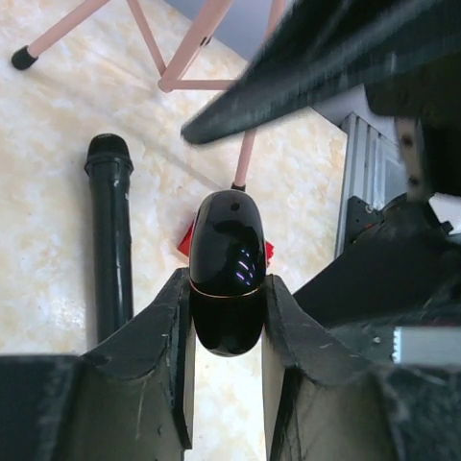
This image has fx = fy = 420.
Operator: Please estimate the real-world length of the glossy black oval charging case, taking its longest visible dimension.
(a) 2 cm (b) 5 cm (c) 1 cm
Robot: b
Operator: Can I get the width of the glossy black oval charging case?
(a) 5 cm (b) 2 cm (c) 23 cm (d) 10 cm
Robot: b
